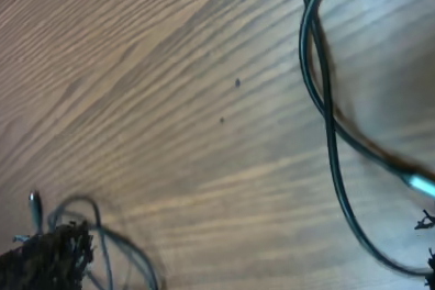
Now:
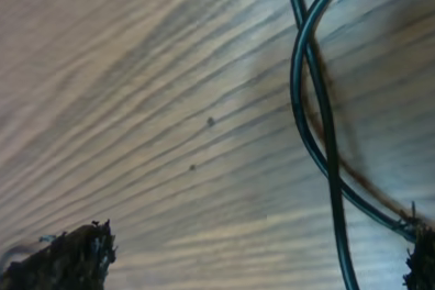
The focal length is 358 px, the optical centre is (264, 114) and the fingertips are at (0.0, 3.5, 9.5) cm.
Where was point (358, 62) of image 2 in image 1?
[349, 31]
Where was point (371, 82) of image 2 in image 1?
[358, 46]
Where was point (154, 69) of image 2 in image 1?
[196, 42]
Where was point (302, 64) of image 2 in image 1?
[308, 34]
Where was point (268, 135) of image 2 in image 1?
[282, 91]
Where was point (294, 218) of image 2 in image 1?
[300, 159]
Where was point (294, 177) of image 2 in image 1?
[301, 124]
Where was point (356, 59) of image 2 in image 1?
[347, 29]
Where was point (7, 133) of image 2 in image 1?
[75, 98]
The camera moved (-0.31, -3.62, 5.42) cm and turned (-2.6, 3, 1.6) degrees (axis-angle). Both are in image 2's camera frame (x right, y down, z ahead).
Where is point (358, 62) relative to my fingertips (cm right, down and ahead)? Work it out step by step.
Match in image 1: (349, 31)
Lens distortion: small
Without the rotation = (349, 31) rotated by (2.6, -3, -1.6) degrees = (328, 13)
Disparity in y = 13 - 62 = -49 px
Pixels from centre = 13 - 114 = -101 px
Depth = (focal length * move down - pixels from centre * move ahead) / disparity = (358 * (-3.62) - (-101) * 5.42) / (-49) = (-1295.96 - (-547.42)) / (-49) = -748.54 / (-49) = 15.3 cm
Right of the camera = (x - centre x) * depth / focal length = (358 - 264) * 15.3 / 358 = 4.0 cm
Down from the camera = (y - centre y) * depth / focal length = (62 - 114) * 15.3 / 358 = -2.2 cm
Offset = (right, down, depth) - fingertips = (4.0, -2.2, 15.3) - (0.0, 3.5, 9.5) = (4.0, -5.7, 5.8) cm
Would closing now pinch that exact spot? no
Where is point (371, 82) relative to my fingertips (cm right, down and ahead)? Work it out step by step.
Match in image 1: (358, 46)
Lens distortion: small
Without the rotation = (358, 46) rotated by (2.6, -3, -1.6) degrees = (337, 28)
Disparity in y = 28 - 82 = -54 px
Pixels from centre = 28 - 114 = -86 px
Depth = (focal length * move down - pixels from centre * move ahead) / disparity = (358 * (-3.62) - (-86) * 5.42) / (-54) = (-1295.96 - (-466.12)) / (-54) = -829.84 / (-54) = 15.4 cm
Right of the camera = (x - centre x) * depth / focal length = (371 - 264) * 15.4 / 358 = 4.6 cm
Down from the camera = (y - centre y) * depth / focal length = (82 - 114) * 15.4 / 358 = -1.4 cm
Offset = (right, down, depth) - fingertips = (4.6, -1.4, 15.4) - (0.0, 3.5, 9.5) = (4.6, -4.9, 5.9) cm
Would closing now pinch that exact spot? no
